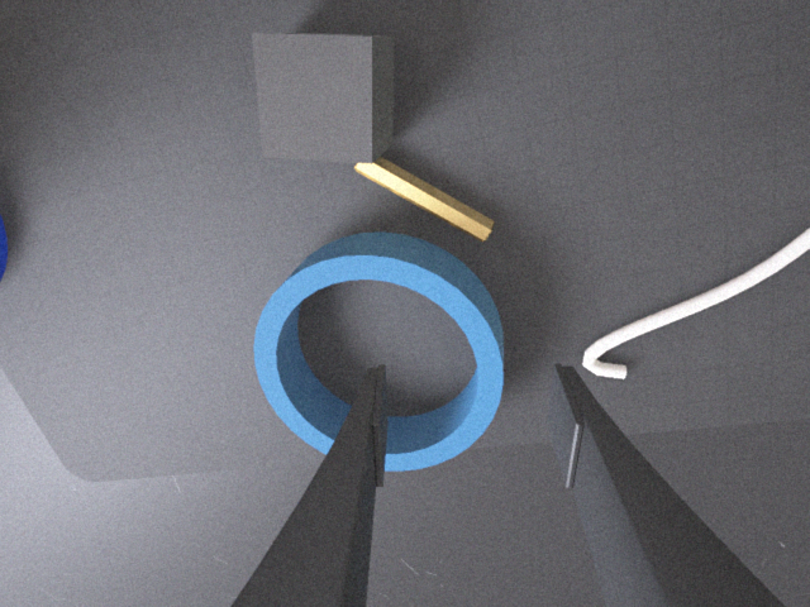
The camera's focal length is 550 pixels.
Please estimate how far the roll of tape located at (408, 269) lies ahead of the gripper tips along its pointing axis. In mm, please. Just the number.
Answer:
66
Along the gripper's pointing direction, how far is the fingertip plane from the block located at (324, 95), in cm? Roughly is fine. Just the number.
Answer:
6
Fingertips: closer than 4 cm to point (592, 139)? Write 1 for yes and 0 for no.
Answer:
0
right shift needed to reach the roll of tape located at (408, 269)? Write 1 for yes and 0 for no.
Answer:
0
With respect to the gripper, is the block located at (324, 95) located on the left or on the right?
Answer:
left
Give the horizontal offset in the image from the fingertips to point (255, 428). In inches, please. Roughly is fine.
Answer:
left 3
